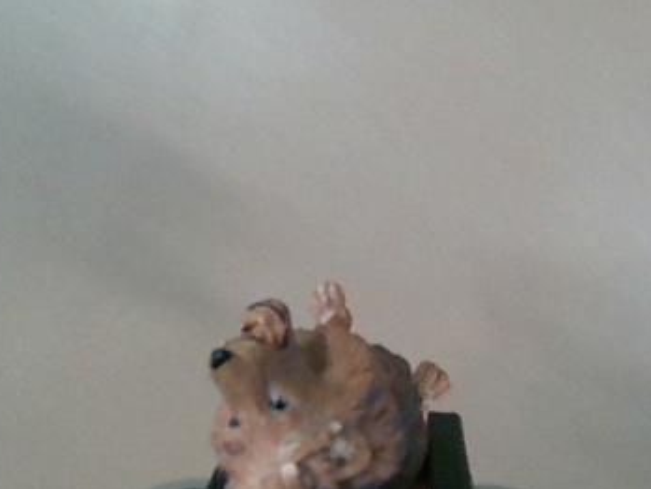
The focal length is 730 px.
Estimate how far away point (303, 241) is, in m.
0.370
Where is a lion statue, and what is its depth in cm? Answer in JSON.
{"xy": [318, 447], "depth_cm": 10.2}
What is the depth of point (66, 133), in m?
0.374
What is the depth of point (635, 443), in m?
0.367
